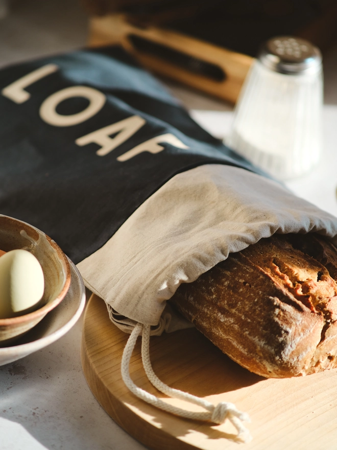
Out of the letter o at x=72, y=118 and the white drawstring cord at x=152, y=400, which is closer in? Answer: The white drawstring cord.
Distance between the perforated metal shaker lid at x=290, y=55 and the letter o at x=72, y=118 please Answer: 197 mm.
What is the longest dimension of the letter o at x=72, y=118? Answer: 58 mm.
